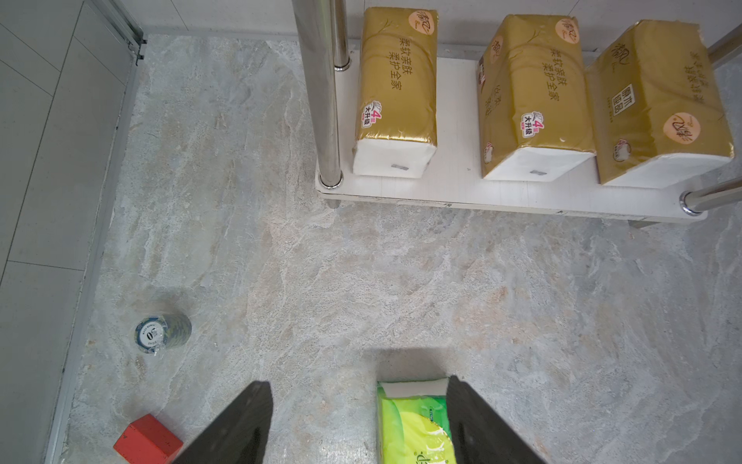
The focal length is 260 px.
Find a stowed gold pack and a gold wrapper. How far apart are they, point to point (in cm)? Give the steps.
Stowed gold pack: pixel (395, 123), depth ≈ 24.8 cm
Gold wrapper: pixel (534, 111), depth ≈ 25.6 cm
Offset in the image plane ≈ 14.0 cm
Depth offset = 25.6 - 24.8 = 0.8 cm
Straight-line distance = √(offset in the image plane² + depth offset²) = √(14.0² + 0.8²) = 14.0 cm
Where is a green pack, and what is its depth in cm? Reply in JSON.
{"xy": [413, 413], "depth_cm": 26.8}
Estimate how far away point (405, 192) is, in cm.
31.4
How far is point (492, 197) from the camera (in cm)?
31.6
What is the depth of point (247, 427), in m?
0.074
